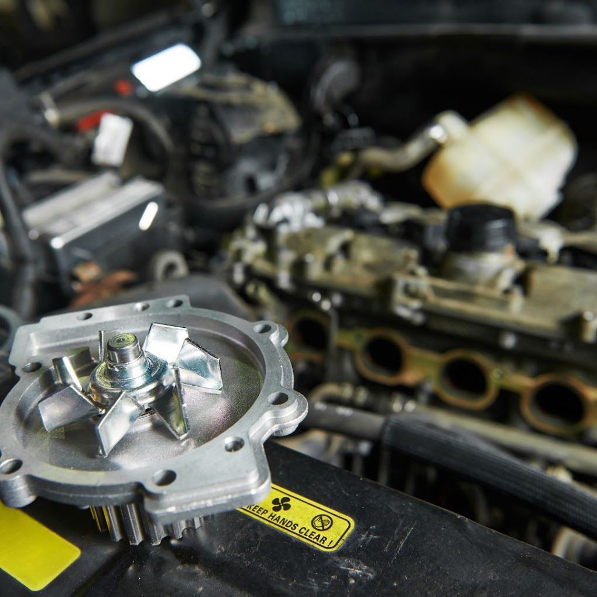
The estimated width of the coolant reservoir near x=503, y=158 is 17.0 centimeters.
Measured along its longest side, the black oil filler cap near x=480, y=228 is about 6.2 centimeters.
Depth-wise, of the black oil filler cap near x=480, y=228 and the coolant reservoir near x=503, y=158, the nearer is the black oil filler cap.
